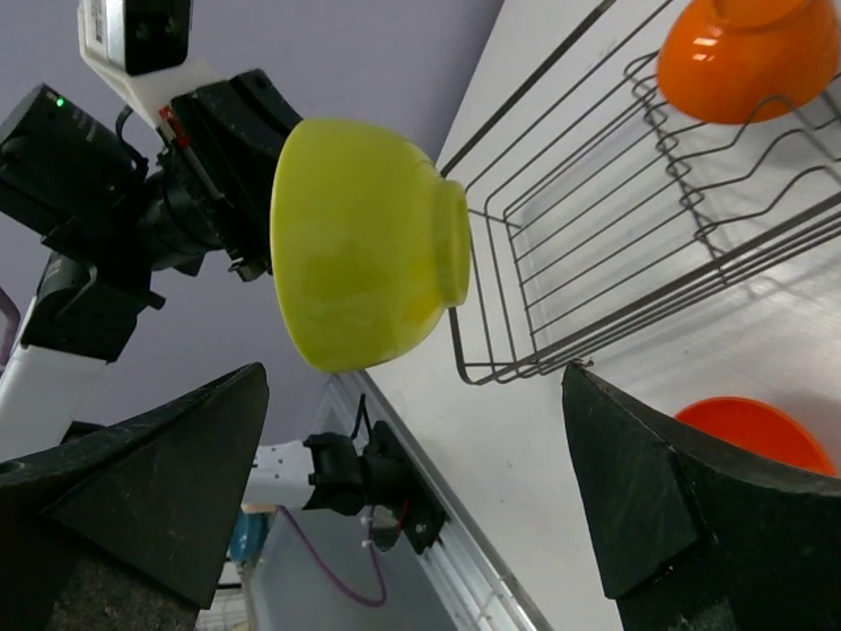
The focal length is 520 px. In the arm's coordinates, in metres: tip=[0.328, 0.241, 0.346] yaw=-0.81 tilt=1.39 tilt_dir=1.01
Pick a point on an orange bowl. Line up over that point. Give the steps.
Orange bowl: pixel (731, 53)
Where the gripper would land: (804, 453)
Gap right in the picture ≈ 0.039 m, ignoring height (the point only appears left of the landing spot because of the viewpoint)
Gap up in the picture ≈ 0.245 m
Picture right, in the arm's axes = (cos(yaw), sin(yaw)) = (cos(-0.81), sin(-0.81)) = (0.689, -0.724)
Picture up, in the arm's axes = (-sin(yaw), cos(yaw)) = (0.724, 0.689)
Move = gap right · picture right + gap up · picture up = 0.039 · (0.689, -0.724) + 0.245 · (0.724, 0.689) = (0.204, 0.141) m
Target = tip + move = (0.328, 0.241) + (0.204, 0.141) = (0.532, 0.382) m
Length of the move = √(0.204² + 0.141²) = 0.248 m
Lined up before the move (within 0.02 m)? 0.248 ≥ 0.02, so no
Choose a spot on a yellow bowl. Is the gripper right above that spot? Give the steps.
Yellow bowl: pixel (369, 226)
Where the gripper would land: (804, 453)
Gap right in the picture ≈ -0.018 m
Gap up in the picture ≈ 0.057 m
Picture right, in the arm's axes = (cos(yaw), sin(yaw)) = (cos(-0.81), sin(-0.81)) = (0.689, -0.724)
Picture up, in the arm's axes = (-sin(yaw), cos(yaw)) = (0.724, 0.689)
Move = gap right · picture right + gap up · picture up = -0.018 · (0.689, -0.724) + 0.057 · (0.724, 0.689) = (0.029, 0.052) m
Target = tip + move = (0.328, 0.241) + (0.029, 0.052) = (0.357, 0.293) m
Length of the move = √(0.029² + 0.052²) = 0.060 m
Lined up (within 0.02 m)? 0.060 ≥ 0.02, so no
